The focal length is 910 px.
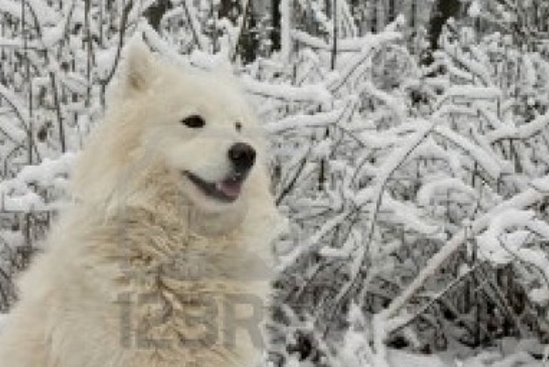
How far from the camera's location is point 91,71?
4.76 meters

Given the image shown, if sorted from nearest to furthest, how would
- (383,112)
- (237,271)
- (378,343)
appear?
(237,271), (378,343), (383,112)

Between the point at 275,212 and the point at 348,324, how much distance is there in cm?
188

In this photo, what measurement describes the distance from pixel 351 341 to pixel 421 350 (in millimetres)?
803

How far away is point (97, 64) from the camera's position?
15.4 feet

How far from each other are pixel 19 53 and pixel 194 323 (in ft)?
8.75

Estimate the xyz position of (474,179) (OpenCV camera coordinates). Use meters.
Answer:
(1.10, -0.02, 5.05)

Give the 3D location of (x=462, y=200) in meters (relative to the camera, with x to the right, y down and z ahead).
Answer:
(1.00, 0.09, 4.90)

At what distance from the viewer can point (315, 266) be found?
5083mm

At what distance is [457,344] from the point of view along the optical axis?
5130mm

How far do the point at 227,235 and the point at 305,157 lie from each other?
180cm

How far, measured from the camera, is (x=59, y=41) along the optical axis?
15.5 feet

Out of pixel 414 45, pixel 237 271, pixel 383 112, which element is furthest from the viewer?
pixel 414 45

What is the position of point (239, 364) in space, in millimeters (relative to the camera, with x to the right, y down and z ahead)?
(-115, 594, 2942)

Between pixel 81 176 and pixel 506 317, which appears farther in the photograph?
pixel 506 317

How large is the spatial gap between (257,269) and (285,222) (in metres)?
0.35

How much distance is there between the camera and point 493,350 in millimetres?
4907

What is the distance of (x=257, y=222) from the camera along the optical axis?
10.6 feet

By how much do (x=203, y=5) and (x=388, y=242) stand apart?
1.93m

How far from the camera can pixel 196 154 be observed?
3074 mm

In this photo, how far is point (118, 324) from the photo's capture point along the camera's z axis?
2.81 meters

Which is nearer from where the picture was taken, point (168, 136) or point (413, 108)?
point (168, 136)

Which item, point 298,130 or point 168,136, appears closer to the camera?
point 168,136
